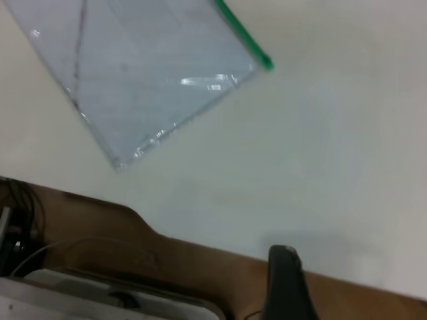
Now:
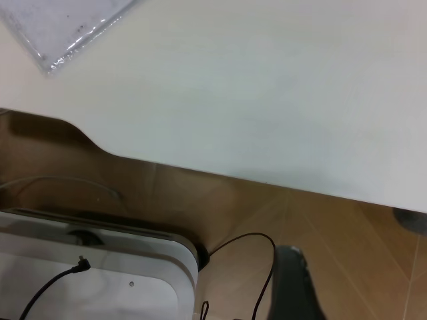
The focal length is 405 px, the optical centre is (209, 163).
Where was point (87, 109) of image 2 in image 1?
[146, 199]
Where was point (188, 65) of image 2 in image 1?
[228, 167]
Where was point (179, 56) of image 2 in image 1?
[221, 160]
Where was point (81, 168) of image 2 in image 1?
[123, 231]
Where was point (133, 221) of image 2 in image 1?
[167, 285]
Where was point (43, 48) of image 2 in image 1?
[116, 151]
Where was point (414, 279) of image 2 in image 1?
out of view
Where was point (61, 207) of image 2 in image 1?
[102, 267]
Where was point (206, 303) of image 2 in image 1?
out of view
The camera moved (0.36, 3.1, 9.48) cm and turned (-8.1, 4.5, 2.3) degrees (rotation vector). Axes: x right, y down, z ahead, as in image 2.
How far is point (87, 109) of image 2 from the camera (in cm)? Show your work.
Match in image 1: (146, 199)
Lens distortion: small
With the camera's turn undone = (146, 199) rotated by (8.1, -4.5, -2.3) degrees = (114, 145)
Disparity in y = 145 - 109 = 36 px
Pixels from centre = 145 - 163 = -18 px
Depth = (focal length * move down - pixels from centre * move ahead) / disparity = (405 * 3.1 - (-18) * 9.48) / 36 = (1255.5 - (-170.64)) / 36 = 1426.14 / 36 = 39.6 cm
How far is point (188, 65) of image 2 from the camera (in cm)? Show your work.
Match in image 1: (228, 167)
Lens distortion: small
With the camera's turn undone = (228, 167) rotated by (8.1, -4.5, -2.3) degrees = (195, 109)
Disparity in y = 109 - 65 = 44 px
Pixels from centre = 109 - 163 = -54 px
Depth = (focal length * move down - pixels from centre * move ahead) / disparity = (405 * 3.1 - (-54) * 9.48) / 44 = (1255.5 - (-511.92)) / 44 = 1767.42 / 44 = 40.2 cm
